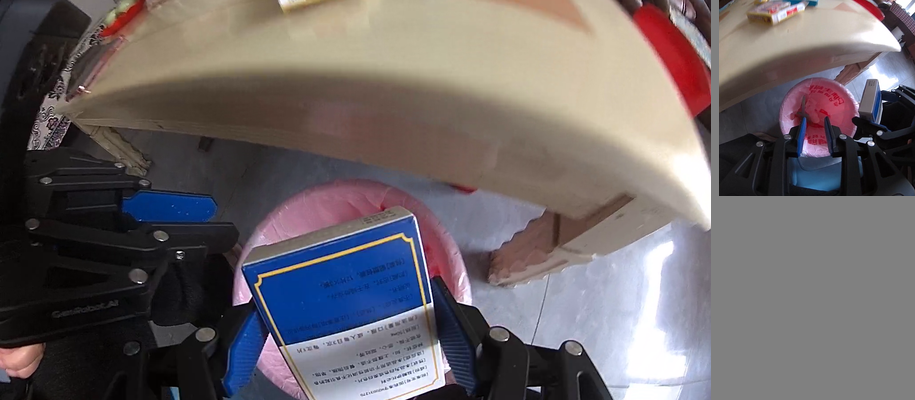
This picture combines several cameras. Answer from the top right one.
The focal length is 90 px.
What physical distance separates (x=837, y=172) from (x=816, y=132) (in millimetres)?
222

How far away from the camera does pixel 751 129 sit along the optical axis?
1.481ft

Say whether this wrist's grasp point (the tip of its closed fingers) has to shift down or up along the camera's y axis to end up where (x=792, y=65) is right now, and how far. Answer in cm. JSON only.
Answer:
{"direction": "up", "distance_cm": 7.6}

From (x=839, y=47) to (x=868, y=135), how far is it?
0.124 m

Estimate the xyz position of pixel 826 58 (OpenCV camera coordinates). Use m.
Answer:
(0.014, -0.058, 0.128)

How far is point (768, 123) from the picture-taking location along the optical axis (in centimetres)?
48.5

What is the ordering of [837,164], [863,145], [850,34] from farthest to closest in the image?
[837,164]
[850,34]
[863,145]

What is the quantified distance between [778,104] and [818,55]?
47.8cm

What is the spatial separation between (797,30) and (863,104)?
132 mm

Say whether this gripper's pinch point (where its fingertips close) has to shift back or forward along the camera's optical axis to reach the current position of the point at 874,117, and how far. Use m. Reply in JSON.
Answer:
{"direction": "back", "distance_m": 0.028}

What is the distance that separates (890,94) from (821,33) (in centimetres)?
14.6

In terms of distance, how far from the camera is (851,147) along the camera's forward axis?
0.061m

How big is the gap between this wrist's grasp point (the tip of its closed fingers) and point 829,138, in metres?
0.050

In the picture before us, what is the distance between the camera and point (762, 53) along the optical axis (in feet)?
0.282

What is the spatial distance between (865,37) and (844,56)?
61 millimetres

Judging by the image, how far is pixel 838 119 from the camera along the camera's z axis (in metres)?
0.399

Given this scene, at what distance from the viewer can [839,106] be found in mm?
373

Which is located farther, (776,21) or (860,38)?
(860,38)

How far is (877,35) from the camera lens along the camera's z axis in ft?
0.477

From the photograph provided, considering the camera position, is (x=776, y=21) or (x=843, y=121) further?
(x=843, y=121)

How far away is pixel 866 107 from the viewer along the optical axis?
103 mm

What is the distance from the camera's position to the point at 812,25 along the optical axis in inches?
4.29

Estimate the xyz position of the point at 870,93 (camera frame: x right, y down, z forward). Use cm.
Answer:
(7.2, -0.6, 10.9)

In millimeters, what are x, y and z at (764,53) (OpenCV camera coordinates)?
(-60, -51, 86)

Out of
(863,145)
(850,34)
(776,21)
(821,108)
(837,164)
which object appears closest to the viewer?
(863,145)

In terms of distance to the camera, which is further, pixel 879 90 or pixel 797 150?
pixel 879 90

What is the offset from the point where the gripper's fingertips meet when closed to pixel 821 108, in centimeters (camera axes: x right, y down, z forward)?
(2.7, 2.6, 38.2)
